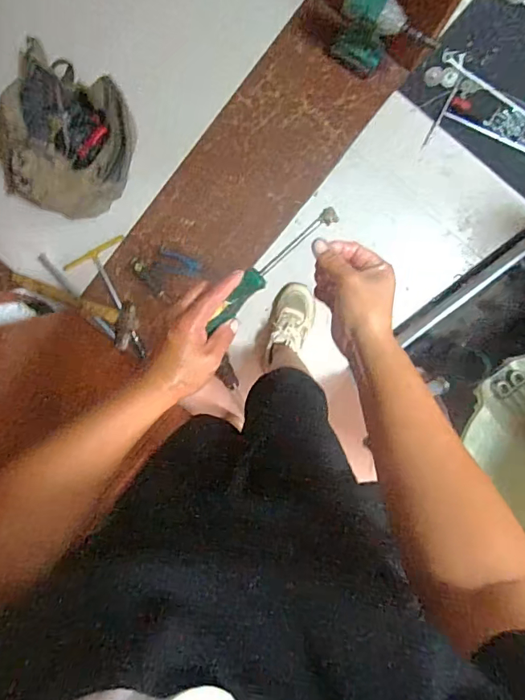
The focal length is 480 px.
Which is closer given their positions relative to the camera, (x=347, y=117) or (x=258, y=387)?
(x=258, y=387)

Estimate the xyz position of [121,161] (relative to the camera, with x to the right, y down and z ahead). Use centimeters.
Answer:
(-31.2, -41.9, 102.0)

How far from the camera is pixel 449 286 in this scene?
1.136m

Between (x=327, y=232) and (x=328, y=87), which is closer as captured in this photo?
(x=328, y=87)

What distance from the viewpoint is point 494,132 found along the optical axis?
1018 millimetres

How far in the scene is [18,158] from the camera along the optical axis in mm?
930

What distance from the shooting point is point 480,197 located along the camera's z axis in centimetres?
107.5

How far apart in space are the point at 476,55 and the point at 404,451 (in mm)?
973

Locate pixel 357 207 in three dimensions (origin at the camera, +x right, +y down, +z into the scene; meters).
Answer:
(0.226, -0.340, 1.122)

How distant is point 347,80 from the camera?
3.261 feet

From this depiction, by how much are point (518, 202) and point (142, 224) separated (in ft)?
2.848

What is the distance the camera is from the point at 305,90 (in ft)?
3.318

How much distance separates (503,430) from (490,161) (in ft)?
1.917

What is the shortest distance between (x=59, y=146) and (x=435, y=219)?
0.860 meters

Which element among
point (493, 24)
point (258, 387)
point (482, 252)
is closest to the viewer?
point (258, 387)

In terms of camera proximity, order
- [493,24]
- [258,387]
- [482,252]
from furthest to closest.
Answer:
[482,252], [493,24], [258,387]

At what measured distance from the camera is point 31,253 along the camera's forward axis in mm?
1141

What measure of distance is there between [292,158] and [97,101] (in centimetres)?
43.8

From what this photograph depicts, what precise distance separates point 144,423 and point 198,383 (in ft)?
0.200

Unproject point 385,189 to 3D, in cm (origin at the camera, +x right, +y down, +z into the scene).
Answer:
(28.8, -37.7, 110.1)

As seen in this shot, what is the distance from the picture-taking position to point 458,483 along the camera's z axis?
348 mm

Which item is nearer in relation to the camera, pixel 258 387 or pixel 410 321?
pixel 258 387

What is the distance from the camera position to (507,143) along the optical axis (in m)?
1.024
